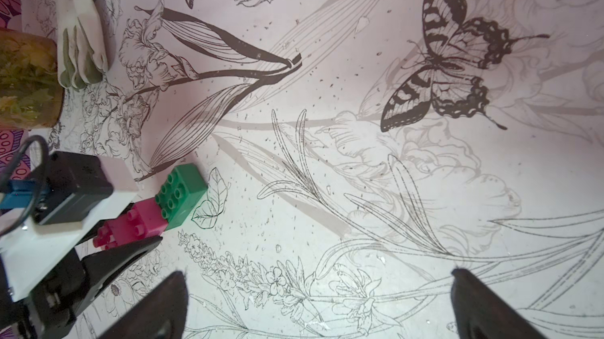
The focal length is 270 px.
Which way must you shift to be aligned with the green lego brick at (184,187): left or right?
left

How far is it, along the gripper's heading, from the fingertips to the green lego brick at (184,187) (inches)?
around 5.6in

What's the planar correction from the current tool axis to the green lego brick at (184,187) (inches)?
left 5.0in, down 2.7in

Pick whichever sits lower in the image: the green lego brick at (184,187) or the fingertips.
the fingertips

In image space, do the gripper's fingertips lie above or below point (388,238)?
below

